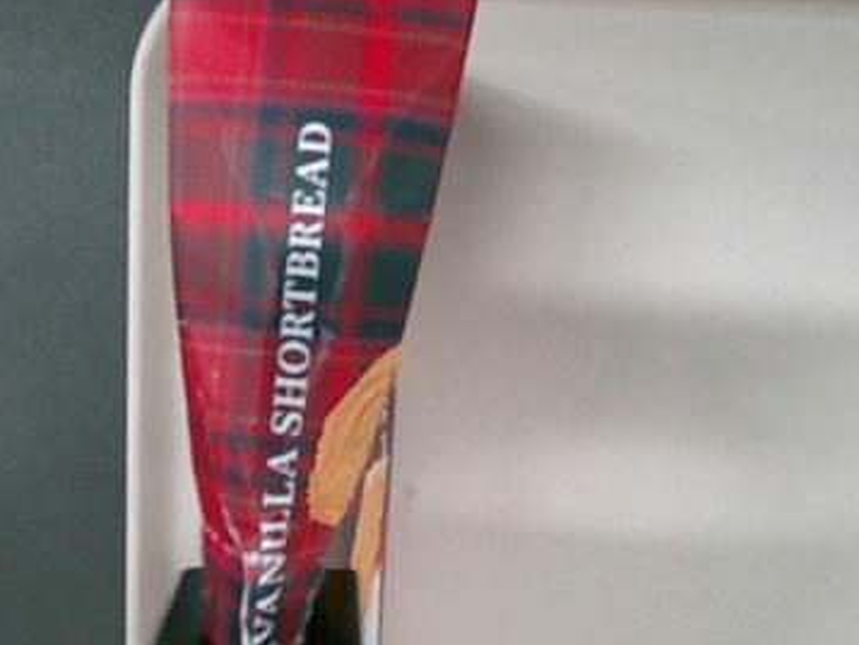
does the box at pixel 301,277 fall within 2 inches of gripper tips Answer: Nope.
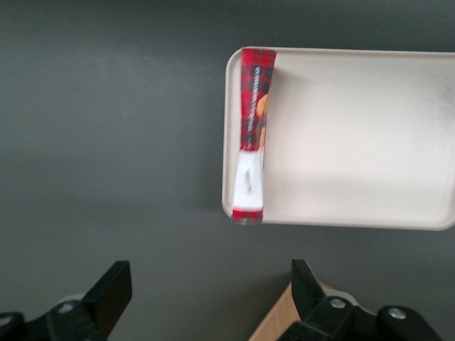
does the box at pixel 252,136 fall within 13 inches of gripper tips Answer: Yep.
